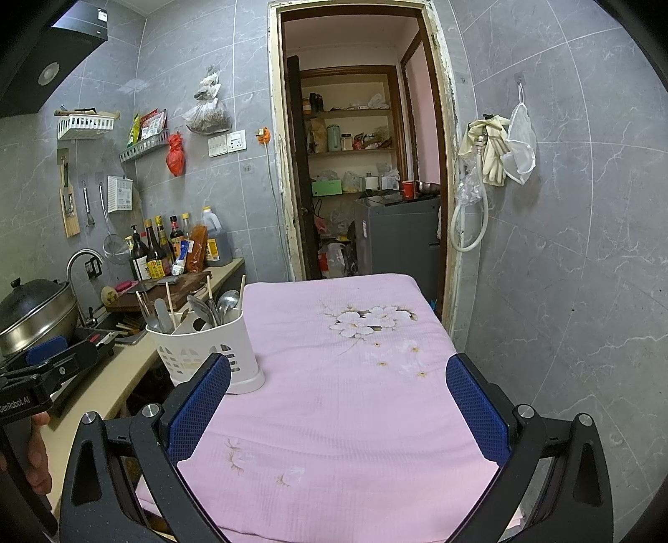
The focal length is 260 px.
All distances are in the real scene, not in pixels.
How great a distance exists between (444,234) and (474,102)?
0.646 metres

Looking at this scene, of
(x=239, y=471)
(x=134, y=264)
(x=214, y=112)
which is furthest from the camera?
(x=134, y=264)

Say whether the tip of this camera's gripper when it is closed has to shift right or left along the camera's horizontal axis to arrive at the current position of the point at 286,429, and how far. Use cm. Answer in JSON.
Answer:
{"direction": "left", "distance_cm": 6.6}

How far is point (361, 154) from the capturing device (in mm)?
2124

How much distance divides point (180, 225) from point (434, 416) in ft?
3.871

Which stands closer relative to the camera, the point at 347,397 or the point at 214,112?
the point at 347,397

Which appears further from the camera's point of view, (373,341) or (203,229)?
(203,229)

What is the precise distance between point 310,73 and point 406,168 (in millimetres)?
1223

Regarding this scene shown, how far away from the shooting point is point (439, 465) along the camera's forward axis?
0.728 ft

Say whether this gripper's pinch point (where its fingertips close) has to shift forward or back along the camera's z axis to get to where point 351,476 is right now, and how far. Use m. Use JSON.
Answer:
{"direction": "forward", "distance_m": 0.094}

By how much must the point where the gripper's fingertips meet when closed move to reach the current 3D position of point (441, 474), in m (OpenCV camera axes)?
(0.118, 0.180, 0.081)

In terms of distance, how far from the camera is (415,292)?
25.08 inches

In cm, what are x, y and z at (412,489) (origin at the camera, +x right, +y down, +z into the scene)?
(8.3, 22.3, 19.9)

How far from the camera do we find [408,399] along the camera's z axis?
1.091ft

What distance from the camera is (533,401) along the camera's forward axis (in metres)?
0.611

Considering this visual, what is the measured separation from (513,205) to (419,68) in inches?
53.05

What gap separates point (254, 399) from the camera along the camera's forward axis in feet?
1.177

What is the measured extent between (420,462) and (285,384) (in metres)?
0.242

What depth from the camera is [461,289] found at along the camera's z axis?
1117 millimetres

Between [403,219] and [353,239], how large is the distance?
0.648m

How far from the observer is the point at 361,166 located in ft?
7.101

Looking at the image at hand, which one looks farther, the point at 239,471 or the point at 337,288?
the point at 337,288

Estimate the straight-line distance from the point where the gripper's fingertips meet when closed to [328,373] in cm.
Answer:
30.0

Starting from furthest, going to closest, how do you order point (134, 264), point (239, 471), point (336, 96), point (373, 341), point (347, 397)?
point (336, 96) → point (134, 264) → point (373, 341) → point (347, 397) → point (239, 471)

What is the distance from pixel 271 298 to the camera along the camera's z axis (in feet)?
2.211

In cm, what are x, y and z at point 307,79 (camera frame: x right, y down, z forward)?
(-24.9, -180.7, 175.7)

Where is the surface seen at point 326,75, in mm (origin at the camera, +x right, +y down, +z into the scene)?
(-80, -1806, 1707)
